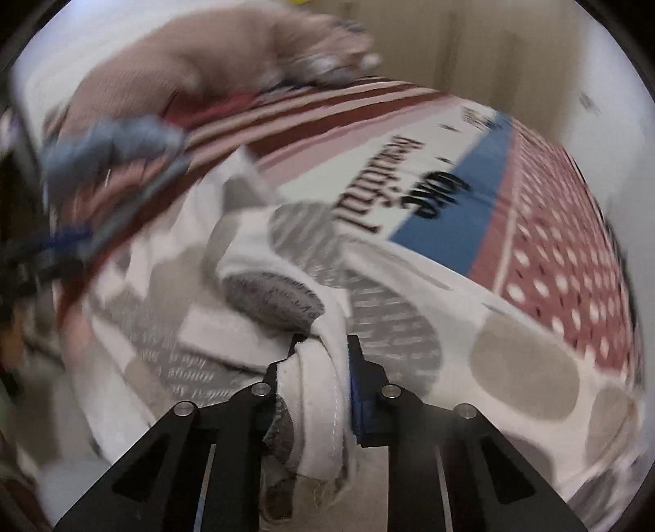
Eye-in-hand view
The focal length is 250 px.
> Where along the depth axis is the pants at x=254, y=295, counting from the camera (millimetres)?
~131 mm
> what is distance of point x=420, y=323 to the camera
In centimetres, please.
~15.9 cm
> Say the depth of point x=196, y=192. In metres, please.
~0.204 m
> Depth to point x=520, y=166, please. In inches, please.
~14.3 in
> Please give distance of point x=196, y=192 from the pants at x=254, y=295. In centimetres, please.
~14.0 cm
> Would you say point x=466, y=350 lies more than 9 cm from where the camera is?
Yes
